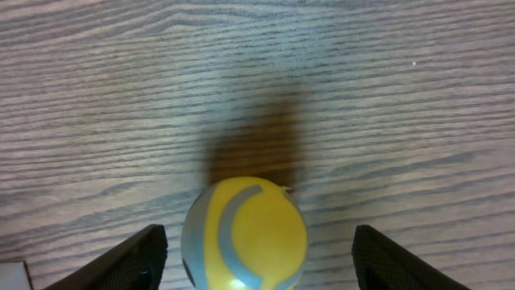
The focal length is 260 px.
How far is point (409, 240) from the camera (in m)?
0.151
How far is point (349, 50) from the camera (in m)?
0.133
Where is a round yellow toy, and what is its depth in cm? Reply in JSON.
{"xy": [244, 238], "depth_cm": 9.7}
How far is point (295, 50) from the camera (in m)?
0.134
